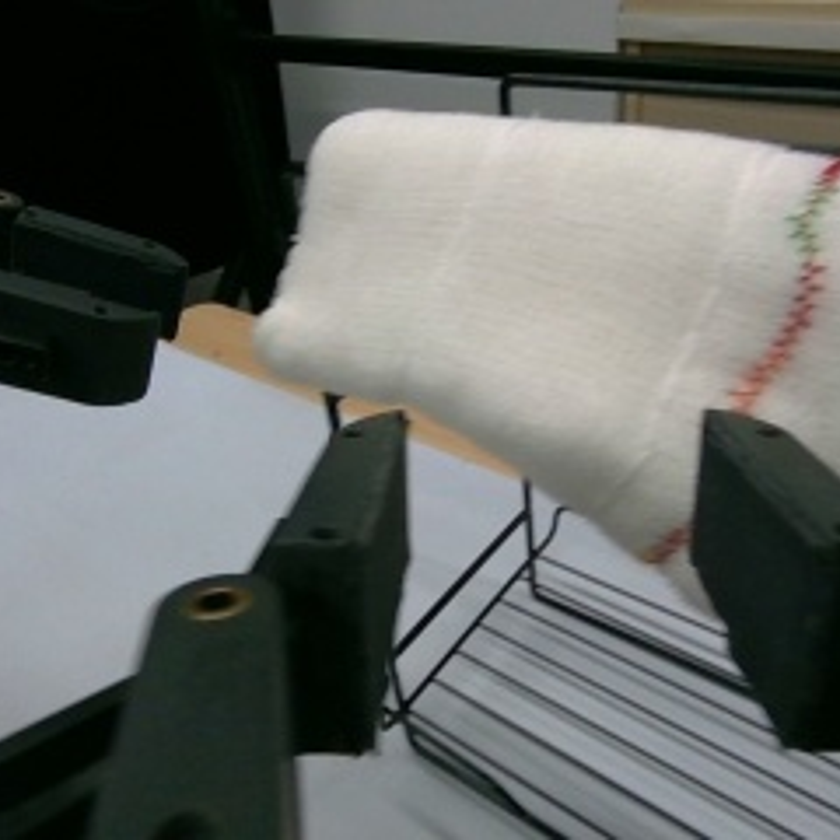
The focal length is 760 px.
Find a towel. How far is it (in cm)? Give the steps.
Position in the image: (565, 281)
Endpoints: (610, 533), (682, 130)
Apparent size = sqrt((682 - 610)^2 + (533 - 130)^2) = 409 px
True size ≈ 7.5 cm
Distance from the camera = focal length * true size / apparent size = 760 * 7.5 / 409 = 13.9 cm
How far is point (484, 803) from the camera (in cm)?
32.3
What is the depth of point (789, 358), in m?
0.122
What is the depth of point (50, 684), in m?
0.386
